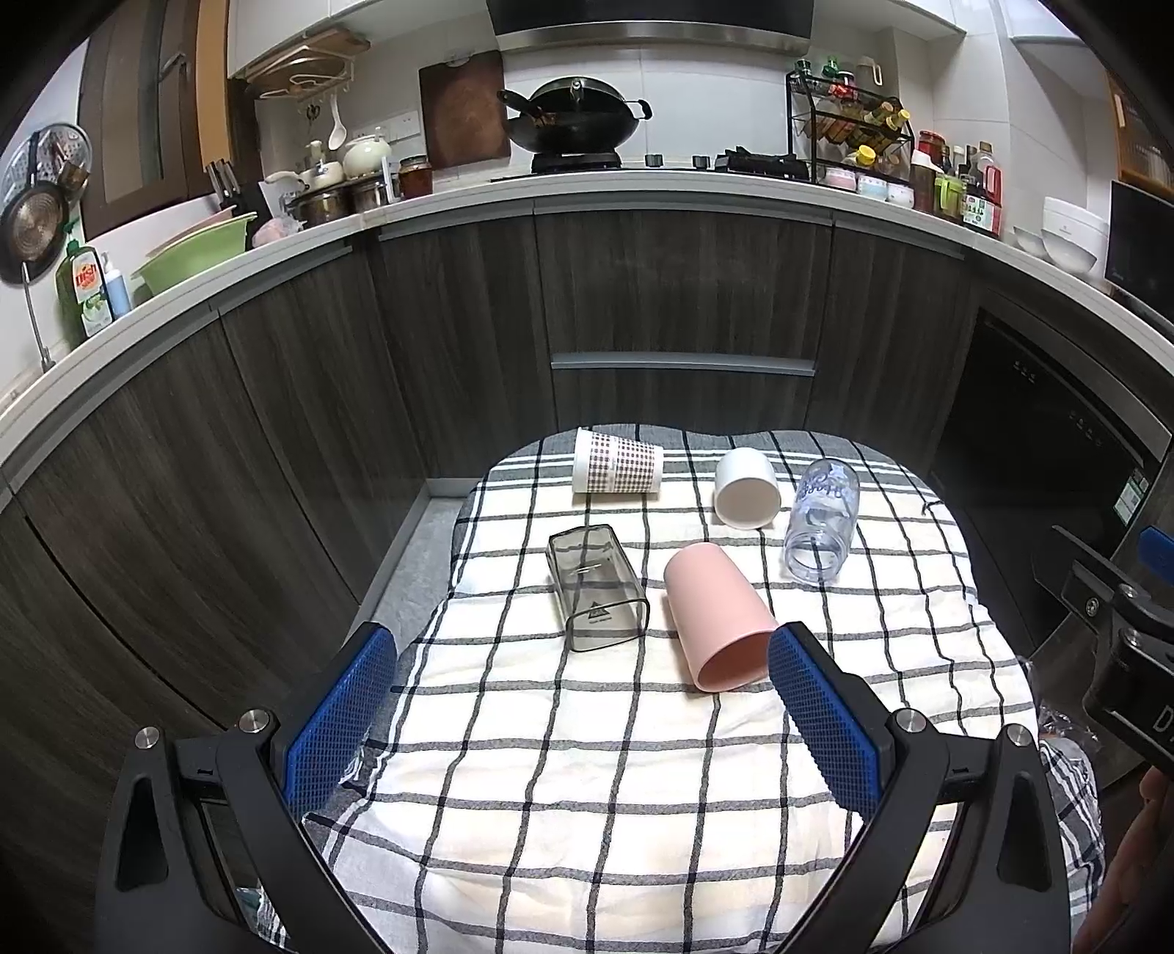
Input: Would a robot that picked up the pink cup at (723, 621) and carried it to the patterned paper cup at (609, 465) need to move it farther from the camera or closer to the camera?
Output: farther
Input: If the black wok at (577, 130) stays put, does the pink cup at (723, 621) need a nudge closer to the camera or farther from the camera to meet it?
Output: farther
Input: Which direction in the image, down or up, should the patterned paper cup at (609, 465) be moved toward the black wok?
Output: up
